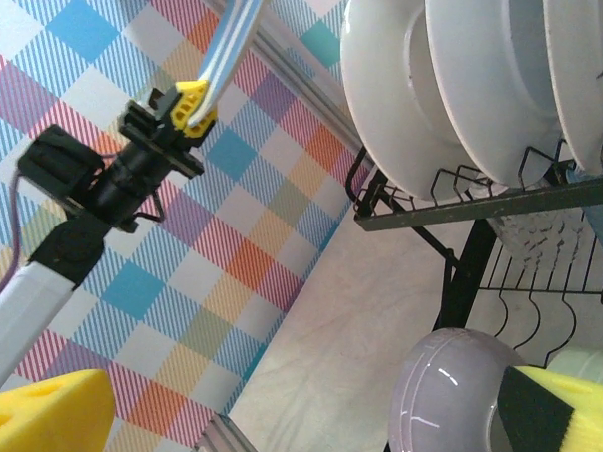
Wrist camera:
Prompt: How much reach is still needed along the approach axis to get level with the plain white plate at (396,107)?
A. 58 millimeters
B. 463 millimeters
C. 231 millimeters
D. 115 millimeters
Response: C

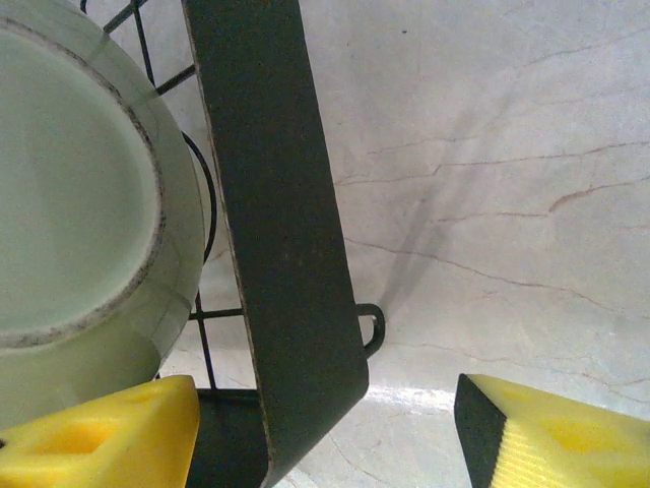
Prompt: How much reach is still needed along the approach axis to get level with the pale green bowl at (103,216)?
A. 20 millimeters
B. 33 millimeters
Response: A

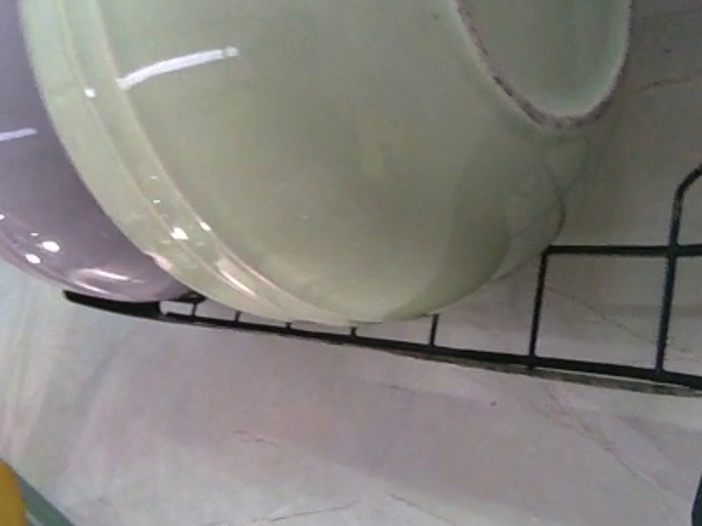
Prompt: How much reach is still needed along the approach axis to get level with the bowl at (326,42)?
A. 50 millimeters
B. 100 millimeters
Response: A

